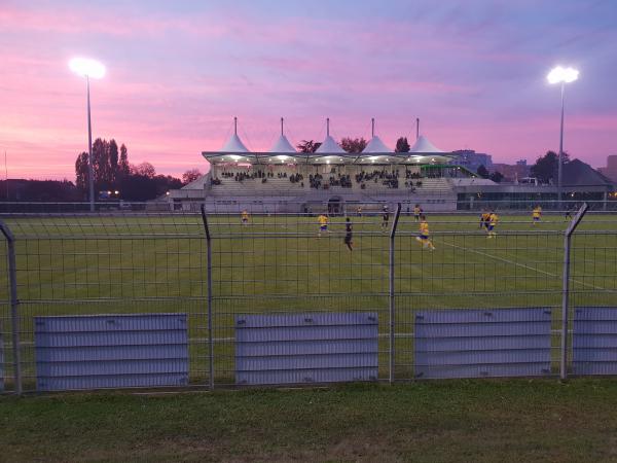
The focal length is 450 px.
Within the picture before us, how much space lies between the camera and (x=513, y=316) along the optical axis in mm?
5906

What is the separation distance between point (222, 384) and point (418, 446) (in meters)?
2.63

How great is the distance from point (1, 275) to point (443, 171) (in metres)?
66.5

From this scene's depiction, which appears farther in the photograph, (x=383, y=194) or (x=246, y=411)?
(x=383, y=194)

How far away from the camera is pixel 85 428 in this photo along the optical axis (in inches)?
182

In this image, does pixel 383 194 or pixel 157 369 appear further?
pixel 383 194

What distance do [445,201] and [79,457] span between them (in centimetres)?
1023

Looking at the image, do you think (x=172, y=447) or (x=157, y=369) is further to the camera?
(x=157, y=369)

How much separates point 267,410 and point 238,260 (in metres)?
12.3

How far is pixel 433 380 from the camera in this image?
5.85m

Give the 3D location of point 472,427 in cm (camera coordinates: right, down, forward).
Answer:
(169, 202, 462)

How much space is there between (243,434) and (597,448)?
11.1 ft

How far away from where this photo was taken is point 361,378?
5.78 m

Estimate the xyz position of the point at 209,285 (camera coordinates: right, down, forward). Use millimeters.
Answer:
(-1235, 672, 5578)

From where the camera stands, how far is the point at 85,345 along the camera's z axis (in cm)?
553

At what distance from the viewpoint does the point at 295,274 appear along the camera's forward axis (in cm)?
1354

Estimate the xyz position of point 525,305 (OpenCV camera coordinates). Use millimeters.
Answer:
(4595, 1553, 9469)

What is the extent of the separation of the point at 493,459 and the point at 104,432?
3.77 meters

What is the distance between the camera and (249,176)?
222ft

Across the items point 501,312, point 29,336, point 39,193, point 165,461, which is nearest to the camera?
point 165,461

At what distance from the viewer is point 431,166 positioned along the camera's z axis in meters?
69.5

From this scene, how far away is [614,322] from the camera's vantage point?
5980 mm

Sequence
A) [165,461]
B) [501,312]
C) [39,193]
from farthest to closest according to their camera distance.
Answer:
1. [39,193]
2. [501,312]
3. [165,461]
